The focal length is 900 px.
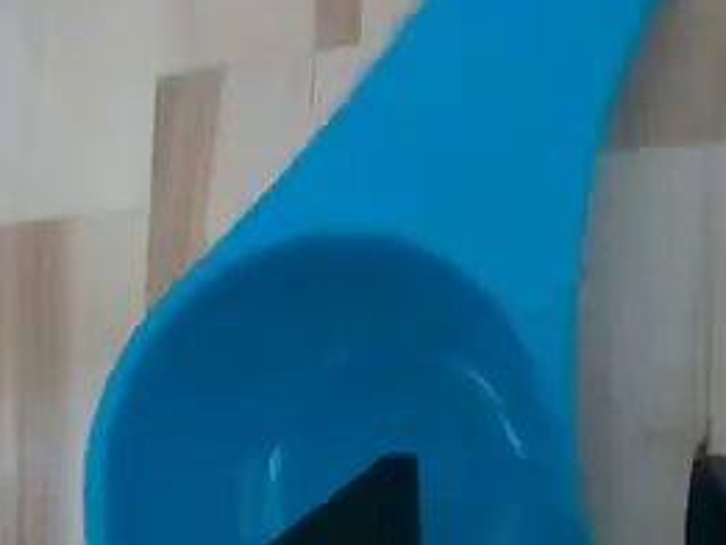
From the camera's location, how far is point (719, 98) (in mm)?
147

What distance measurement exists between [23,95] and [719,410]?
16.7 centimetres

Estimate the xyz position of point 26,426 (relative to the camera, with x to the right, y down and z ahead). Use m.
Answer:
(-0.071, 0.033, 0.200)

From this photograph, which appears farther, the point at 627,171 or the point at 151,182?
the point at 151,182

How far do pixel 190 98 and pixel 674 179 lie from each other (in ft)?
0.335

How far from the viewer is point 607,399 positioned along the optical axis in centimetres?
14.6

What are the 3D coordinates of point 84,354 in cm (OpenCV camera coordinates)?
(-5.7, 1.7, 19.7)

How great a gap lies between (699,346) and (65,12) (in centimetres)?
16.0

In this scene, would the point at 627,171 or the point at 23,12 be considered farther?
the point at 23,12

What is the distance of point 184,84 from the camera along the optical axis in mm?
198

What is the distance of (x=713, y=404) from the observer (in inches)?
5.43

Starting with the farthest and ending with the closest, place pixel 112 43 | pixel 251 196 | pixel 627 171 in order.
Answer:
pixel 112 43
pixel 251 196
pixel 627 171

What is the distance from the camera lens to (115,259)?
19.8 centimetres

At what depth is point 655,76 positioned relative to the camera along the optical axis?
0.502 ft

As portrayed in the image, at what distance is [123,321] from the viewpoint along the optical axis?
7.63 inches

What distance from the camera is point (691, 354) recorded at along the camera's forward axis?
141 millimetres

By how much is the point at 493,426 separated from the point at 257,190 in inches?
2.93

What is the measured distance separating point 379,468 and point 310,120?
9.9 cm

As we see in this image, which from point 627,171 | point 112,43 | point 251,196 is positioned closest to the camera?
point 627,171

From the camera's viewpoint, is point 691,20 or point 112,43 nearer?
point 691,20

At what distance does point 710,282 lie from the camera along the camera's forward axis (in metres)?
0.142

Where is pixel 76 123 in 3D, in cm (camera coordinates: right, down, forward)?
(-6.2, -3.2, 21.0)

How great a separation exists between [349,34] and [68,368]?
0.297 feet
